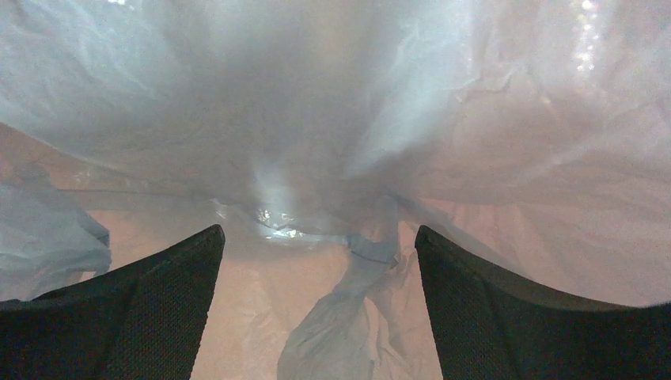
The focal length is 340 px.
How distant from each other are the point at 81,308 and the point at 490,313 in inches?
3.42

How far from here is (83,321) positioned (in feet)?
0.215

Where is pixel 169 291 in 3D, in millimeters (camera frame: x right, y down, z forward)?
(-48, 30, 99)

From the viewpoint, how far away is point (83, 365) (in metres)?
0.066

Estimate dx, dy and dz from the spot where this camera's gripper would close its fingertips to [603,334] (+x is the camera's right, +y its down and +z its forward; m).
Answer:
(0.045, 0.001, -0.101)

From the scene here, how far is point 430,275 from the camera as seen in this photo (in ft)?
0.416

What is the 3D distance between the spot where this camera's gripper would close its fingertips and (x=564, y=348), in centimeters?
10.4

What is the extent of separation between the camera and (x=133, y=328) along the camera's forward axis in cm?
8.2

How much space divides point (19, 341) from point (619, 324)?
88 mm

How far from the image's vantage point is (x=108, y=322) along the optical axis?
0.073m

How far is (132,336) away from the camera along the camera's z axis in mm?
82

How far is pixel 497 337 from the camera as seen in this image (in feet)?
0.249

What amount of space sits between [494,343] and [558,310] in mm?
27

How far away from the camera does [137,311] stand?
0.084m

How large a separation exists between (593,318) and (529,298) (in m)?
0.024

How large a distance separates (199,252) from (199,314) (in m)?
0.022

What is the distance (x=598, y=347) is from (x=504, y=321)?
23 mm

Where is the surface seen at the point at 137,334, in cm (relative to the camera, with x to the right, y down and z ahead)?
(-4.8, 3.6, 8.4)

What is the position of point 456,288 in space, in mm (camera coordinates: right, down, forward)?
(37, 30, 100)

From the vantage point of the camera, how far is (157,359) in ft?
0.305
